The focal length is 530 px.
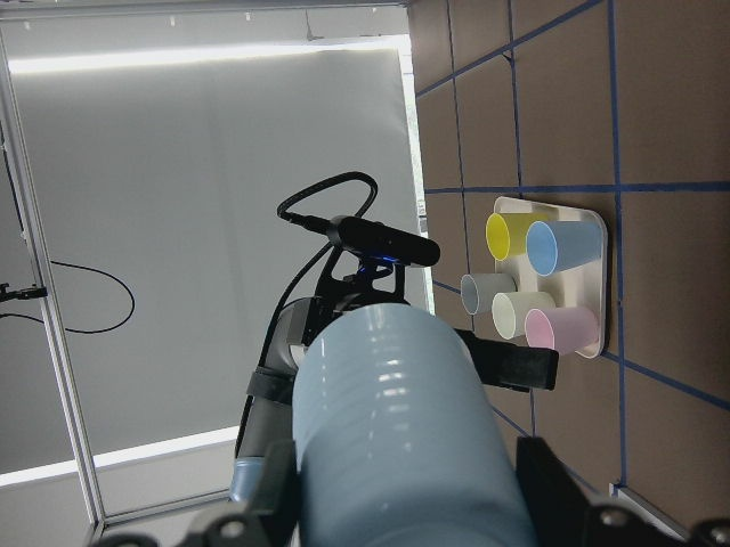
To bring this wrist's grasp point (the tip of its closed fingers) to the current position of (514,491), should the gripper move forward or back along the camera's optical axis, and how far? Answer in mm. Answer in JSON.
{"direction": "back", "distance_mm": 33}

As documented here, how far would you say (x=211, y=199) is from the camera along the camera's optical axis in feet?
6.839

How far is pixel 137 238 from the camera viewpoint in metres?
2.052

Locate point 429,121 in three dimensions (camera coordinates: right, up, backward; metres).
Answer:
(0.148, 0.363, -1.264)

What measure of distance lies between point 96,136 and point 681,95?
1.946 m

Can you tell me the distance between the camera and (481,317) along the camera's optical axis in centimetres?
114.6

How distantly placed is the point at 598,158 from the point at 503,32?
1.053 ft

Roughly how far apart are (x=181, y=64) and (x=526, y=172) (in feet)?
5.114

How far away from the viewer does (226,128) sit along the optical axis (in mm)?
2048

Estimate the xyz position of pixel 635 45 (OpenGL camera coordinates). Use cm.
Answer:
(31.6, 27.0, -62.2)

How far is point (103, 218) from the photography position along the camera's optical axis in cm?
201.3

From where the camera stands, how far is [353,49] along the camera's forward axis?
2105mm

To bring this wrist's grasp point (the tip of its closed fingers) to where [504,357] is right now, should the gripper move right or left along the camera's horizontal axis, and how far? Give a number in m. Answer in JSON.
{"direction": "right", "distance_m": 0.076}

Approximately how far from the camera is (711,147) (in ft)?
1.792

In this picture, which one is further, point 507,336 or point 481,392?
point 507,336

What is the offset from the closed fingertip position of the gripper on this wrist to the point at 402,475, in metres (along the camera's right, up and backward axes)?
(-0.004, 0.012, 0.041)

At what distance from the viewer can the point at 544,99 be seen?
0.813 m

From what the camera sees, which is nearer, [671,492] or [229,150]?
[671,492]

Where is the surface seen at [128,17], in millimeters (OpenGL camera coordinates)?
(-564, 605, -1248)

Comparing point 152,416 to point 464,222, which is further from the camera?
point 152,416

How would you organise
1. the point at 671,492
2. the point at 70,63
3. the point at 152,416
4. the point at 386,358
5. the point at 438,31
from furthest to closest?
the point at 152,416, the point at 70,63, the point at 438,31, the point at 671,492, the point at 386,358

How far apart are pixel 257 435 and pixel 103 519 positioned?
1172 millimetres

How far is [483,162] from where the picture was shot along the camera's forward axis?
103.9cm

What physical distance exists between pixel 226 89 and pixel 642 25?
1.702 metres

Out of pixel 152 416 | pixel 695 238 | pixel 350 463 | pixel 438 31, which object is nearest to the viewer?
pixel 350 463

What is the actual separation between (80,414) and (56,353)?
0.167 meters

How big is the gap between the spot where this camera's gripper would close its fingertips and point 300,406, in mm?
37
